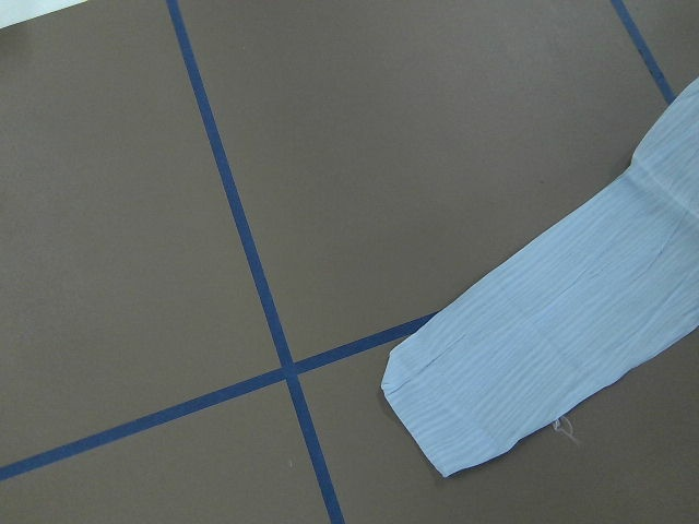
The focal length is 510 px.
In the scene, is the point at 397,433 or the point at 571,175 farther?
the point at 571,175

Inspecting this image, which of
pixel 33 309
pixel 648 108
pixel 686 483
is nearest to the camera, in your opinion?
pixel 686 483

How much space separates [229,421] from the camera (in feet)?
1.313

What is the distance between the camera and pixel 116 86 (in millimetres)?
465

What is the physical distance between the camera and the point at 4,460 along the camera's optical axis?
1.297 ft

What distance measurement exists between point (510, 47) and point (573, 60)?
5.9cm

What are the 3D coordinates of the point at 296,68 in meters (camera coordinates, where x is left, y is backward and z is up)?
(0.049, -0.468, 0.181)

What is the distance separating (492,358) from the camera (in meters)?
0.406

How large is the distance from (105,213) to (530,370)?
0.379 meters

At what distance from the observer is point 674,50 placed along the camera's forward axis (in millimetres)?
468

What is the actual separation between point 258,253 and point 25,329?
0.200 meters

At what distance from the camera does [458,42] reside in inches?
18.58

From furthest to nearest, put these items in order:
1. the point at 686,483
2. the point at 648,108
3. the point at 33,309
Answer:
1. the point at 648,108
2. the point at 33,309
3. the point at 686,483

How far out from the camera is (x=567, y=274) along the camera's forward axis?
0.421 meters

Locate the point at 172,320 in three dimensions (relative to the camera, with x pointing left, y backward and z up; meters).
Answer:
(0.146, -0.418, -0.046)

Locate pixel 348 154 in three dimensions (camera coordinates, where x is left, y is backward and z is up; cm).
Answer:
(0.1, -44.9, 9.8)

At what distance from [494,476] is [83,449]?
320 mm

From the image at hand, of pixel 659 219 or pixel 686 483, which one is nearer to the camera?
pixel 686 483

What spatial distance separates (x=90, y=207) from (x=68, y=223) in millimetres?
22

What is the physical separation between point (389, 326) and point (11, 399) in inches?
12.17

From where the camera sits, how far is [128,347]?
1.356ft

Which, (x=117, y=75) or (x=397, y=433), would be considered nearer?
(x=397, y=433)

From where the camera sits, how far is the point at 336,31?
475 mm
